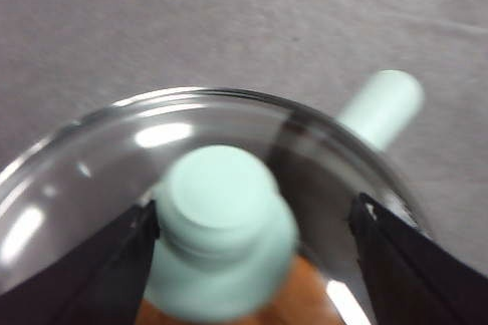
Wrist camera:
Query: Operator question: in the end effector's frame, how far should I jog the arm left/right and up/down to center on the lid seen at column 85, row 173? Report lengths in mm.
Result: left: 69 millimetres, then down: 21 millimetres
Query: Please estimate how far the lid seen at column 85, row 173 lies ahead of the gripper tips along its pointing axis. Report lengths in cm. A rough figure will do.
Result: 6 centimetres
